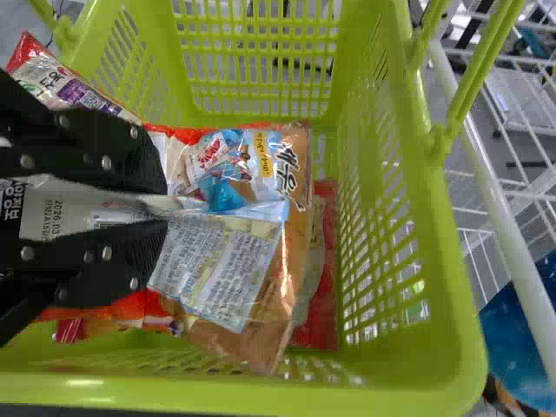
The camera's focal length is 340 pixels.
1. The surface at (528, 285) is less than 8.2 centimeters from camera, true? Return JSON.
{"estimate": false}
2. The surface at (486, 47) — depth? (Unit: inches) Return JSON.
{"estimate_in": 6}
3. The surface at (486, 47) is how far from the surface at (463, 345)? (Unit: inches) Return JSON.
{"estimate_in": 5}
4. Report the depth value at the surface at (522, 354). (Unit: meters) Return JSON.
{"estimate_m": 0.27}
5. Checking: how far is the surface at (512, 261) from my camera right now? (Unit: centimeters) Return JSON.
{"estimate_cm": 18}
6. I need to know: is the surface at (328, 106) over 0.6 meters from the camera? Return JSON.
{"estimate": false}
